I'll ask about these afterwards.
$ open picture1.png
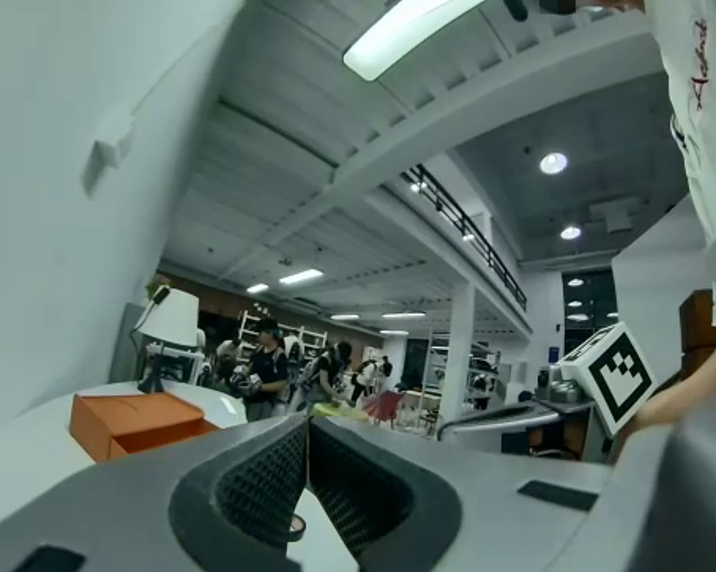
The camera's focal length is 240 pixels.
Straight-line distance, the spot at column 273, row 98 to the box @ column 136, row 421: 193.4 cm.
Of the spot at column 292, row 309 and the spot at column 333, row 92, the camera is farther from the spot at column 292, row 309.
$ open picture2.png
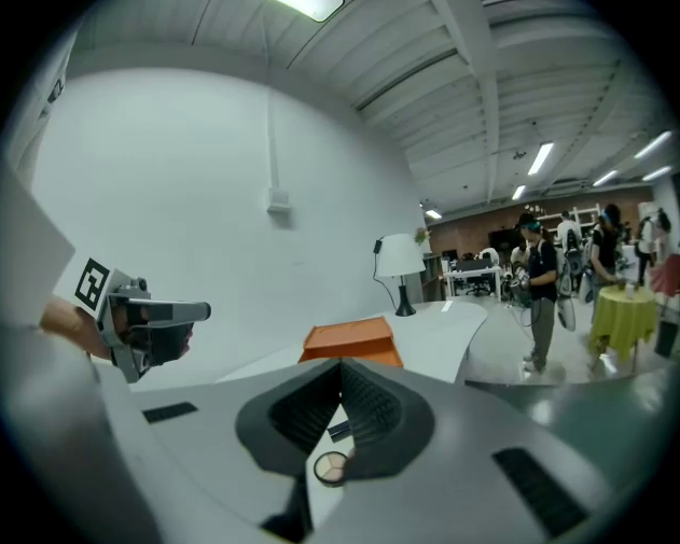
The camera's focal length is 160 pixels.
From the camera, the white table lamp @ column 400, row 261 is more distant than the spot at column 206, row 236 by 19.3 cm.
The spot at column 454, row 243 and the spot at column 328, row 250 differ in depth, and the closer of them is the spot at column 328, row 250.
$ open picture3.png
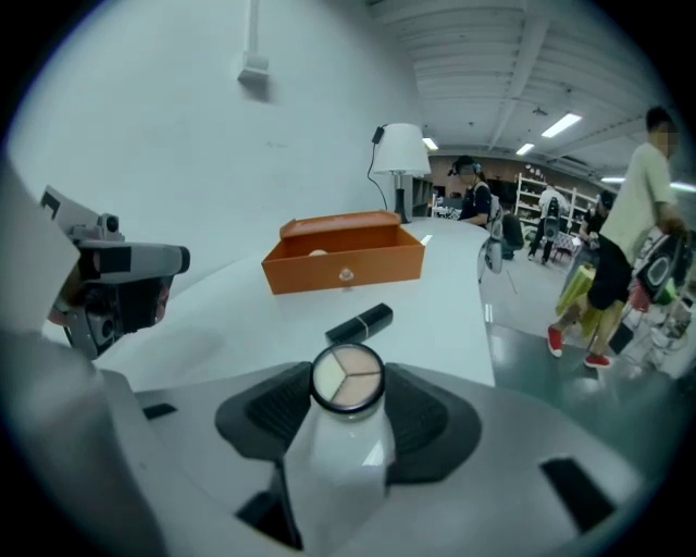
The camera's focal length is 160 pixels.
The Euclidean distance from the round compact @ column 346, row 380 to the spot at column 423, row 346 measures 9.0 cm.
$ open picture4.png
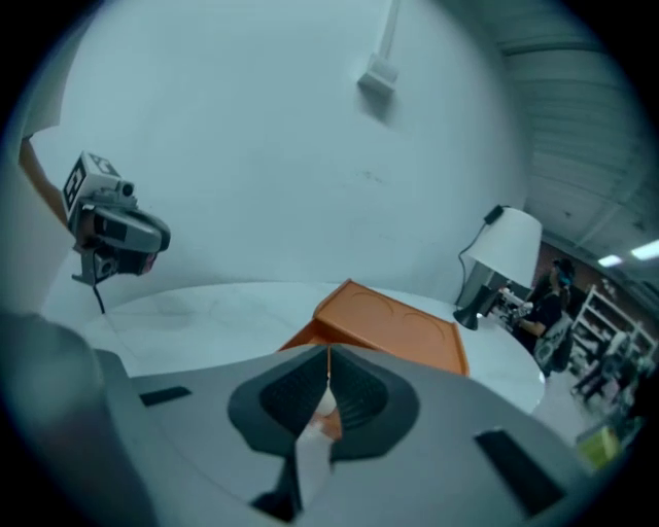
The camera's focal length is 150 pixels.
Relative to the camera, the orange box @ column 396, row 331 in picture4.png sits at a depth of 22.4 cm.
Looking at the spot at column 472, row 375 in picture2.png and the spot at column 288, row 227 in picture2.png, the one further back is the spot at column 472, row 375 in picture2.png.
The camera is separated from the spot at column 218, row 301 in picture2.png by 44.5 cm.
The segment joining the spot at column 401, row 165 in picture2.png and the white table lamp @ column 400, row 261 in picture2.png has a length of 176.4 cm.
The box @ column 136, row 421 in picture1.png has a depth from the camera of 26.2 cm.
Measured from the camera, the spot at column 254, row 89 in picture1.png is 128.6 cm away.
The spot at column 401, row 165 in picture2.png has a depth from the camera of 173.6 cm.
